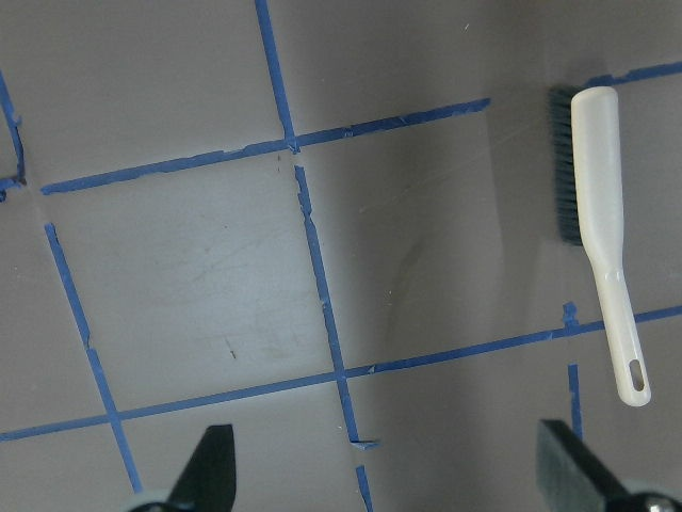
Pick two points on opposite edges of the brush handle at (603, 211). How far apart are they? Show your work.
Physical size ≈ 28.0 cm
Edge pixels: (590, 89), (625, 403)
Size in pixels = sqrt((625 - 590)^2 + (403 - 89)^2) = 316 px
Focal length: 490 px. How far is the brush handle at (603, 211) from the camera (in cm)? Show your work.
Depth = focal length * physical size / size in pixels = 490 * 28.0 / 316 = 43.4 cm
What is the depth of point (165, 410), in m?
0.519
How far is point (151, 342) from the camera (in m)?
0.499
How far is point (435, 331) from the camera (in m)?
0.506
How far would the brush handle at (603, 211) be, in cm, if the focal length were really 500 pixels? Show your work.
Depth = focal length * physical size / size in pixels = 500 * 28.0 / 316 = 44.3 cm
